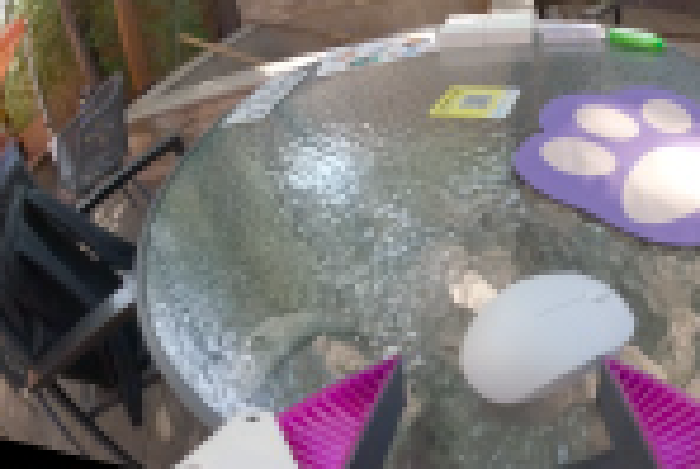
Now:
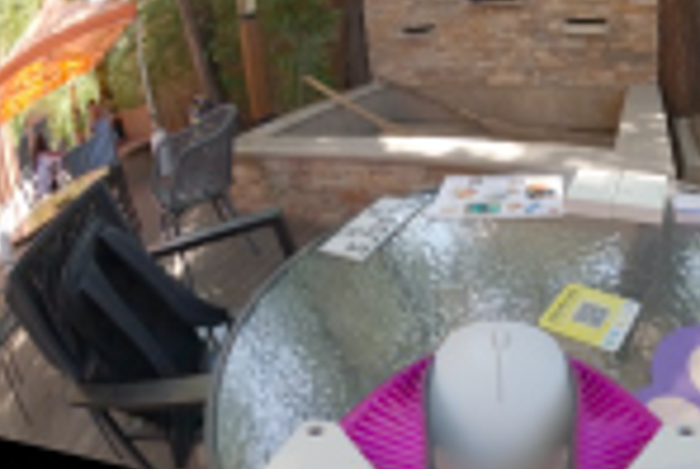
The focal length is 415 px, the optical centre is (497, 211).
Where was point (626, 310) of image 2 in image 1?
[508, 94]
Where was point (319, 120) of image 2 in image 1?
[198, 73]
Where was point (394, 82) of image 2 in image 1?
[265, 22]
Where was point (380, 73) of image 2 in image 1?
[250, 16]
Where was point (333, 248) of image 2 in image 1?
[233, 121]
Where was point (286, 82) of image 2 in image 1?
[162, 47]
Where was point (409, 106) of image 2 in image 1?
[280, 42]
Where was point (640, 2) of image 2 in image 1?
out of view
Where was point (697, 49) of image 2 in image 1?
out of view
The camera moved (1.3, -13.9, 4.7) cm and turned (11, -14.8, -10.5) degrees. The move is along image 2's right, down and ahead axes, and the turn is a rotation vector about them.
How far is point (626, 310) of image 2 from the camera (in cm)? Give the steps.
Match in image 1: (508, 94)
Lens distortion: too large to triangulate
Depth: about 43.3 cm
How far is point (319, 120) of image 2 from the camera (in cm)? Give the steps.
Match in image 1: (198, 73)
Lens distortion: too large to triangulate
Depth: about 293.7 cm
